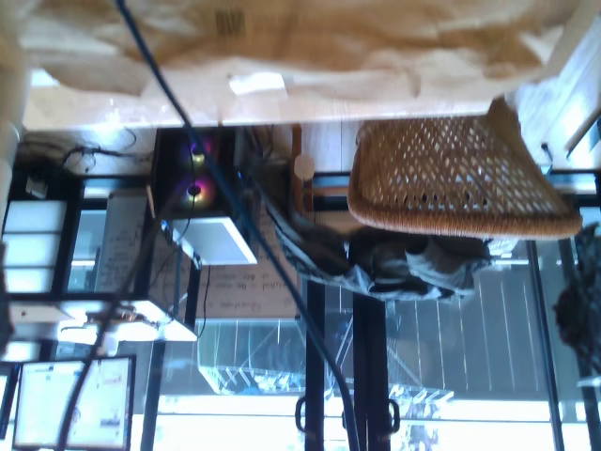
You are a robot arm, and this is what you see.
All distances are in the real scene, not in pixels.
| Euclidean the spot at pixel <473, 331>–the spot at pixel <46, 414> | 2.3 m |
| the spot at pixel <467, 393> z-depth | 3.3 m |
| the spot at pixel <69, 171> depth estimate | 2.6 m |
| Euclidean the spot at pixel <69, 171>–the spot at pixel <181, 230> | 1.0 m |
